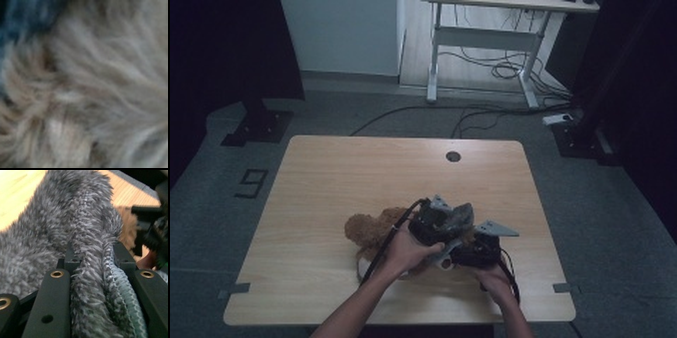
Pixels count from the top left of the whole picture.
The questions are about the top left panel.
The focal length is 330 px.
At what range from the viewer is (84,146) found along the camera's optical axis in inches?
2.60

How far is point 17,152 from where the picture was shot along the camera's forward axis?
6.6 centimetres

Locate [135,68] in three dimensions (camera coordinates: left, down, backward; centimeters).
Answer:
(-1.0, -0.3, -6.3)

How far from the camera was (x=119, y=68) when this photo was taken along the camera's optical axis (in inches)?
2.50

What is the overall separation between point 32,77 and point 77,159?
18mm

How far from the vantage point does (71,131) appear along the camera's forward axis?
0.217ft

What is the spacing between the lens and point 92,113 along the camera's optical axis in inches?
2.60

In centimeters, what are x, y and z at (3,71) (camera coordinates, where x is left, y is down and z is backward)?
(1.7, -0.3, -6.6)

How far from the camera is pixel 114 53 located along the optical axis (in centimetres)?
6.4

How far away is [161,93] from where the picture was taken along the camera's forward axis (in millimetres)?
63

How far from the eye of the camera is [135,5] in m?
0.06

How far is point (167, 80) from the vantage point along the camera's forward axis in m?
0.06

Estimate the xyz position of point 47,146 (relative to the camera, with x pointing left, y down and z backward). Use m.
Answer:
(0.007, 0.012, -0.066)

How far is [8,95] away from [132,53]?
0.03 meters
